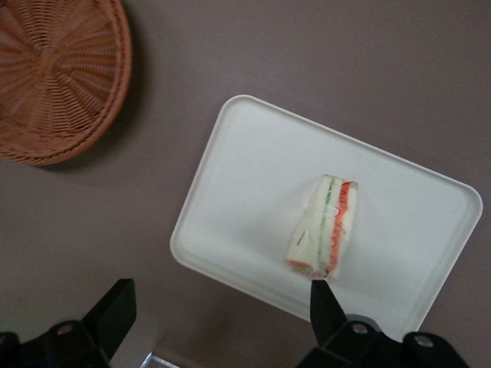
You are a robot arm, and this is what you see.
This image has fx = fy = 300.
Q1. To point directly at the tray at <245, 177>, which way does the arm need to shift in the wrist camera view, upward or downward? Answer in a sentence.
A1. Go up.

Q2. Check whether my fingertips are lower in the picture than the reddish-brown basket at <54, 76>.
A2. Yes.

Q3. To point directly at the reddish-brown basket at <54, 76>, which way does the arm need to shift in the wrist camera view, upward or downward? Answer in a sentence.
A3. Go up.

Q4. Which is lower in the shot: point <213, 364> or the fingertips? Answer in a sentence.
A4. Point <213, 364> is lower in the shot.

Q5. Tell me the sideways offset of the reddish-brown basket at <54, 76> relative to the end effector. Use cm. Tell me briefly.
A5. Roughly 26.8 cm to the left.

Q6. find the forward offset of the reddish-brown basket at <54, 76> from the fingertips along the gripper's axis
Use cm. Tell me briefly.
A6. Roughly 30.3 cm ahead of the tips.

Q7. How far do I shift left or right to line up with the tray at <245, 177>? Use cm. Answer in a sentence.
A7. It's 1.1 cm to the right.

